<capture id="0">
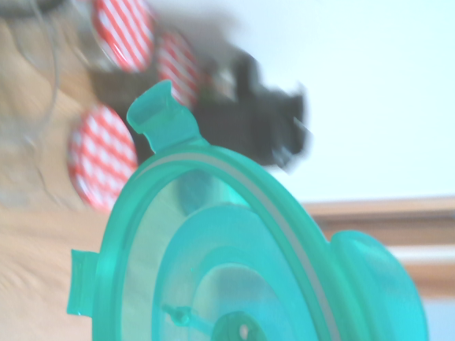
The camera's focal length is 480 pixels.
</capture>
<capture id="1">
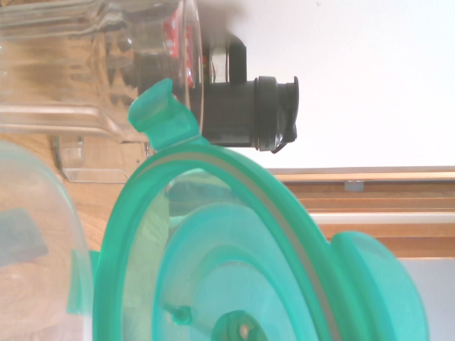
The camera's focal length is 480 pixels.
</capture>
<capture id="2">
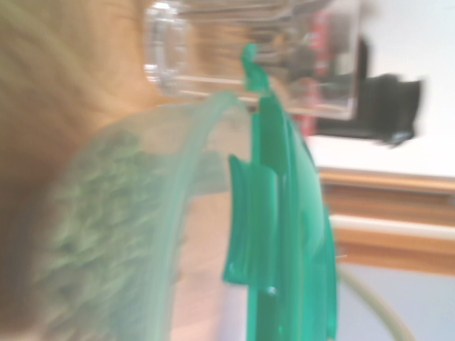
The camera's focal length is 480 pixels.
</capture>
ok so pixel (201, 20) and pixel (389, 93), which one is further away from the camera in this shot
pixel (389, 93)
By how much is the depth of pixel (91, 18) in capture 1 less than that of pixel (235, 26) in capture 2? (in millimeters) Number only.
73
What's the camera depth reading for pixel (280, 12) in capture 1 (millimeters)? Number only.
590
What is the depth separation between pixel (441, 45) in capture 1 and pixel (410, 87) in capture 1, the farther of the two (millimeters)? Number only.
120
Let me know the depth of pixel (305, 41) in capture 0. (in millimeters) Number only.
559
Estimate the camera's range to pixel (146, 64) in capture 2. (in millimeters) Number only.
337
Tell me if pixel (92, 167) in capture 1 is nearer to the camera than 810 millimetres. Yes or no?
Yes
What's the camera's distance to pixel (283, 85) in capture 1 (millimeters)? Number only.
609
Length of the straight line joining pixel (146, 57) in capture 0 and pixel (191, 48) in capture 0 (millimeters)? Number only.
129
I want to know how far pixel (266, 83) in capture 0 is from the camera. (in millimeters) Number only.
645
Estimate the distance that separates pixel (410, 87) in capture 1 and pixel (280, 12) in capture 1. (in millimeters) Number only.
314
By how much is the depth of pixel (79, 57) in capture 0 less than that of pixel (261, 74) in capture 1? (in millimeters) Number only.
338
